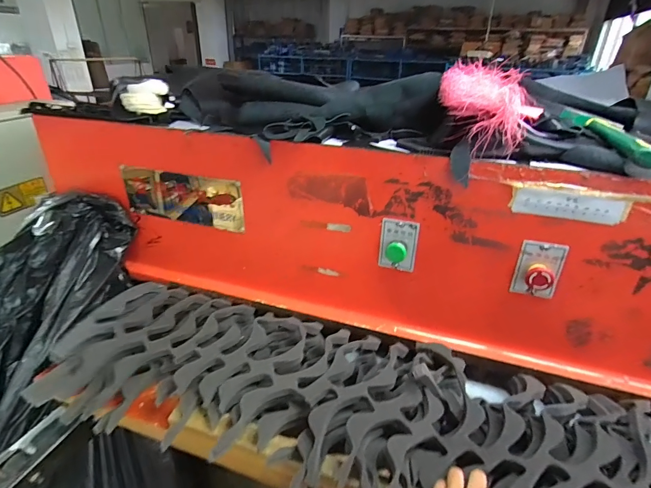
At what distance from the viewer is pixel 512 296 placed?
60.1cm

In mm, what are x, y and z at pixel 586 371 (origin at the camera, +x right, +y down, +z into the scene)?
(428, 209, 619)

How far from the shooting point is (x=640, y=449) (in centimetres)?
50.4

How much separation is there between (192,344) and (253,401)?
7.34 inches

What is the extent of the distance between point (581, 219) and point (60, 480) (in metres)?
1.117

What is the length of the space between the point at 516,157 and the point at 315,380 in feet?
1.439

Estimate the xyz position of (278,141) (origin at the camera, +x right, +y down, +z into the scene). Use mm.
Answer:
(-75, -166, 610)

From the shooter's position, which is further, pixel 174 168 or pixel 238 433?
pixel 174 168

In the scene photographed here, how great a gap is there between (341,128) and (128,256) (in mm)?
552

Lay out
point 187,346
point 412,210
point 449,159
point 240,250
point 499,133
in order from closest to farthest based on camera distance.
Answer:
point 499,133 < point 449,159 < point 412,210 < point 187,346 < point 240,250

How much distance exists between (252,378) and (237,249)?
261 millimetres

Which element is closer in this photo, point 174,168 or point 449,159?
point 449,159

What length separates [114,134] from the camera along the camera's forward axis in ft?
2.380

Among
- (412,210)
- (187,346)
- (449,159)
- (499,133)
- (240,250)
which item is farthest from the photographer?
(240,250)

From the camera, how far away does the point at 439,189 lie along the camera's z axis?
0.554m

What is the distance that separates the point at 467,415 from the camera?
55.4 centimetres

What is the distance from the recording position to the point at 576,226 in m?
0.494

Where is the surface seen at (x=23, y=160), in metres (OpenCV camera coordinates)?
(-0.887, -0.244, 1.107)

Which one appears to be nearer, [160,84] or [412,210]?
[412,210]

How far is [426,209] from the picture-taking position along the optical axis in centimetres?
57.9

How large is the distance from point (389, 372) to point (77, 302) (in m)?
0.606

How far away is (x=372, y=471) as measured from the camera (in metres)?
0.481

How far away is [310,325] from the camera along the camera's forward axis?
0.727m
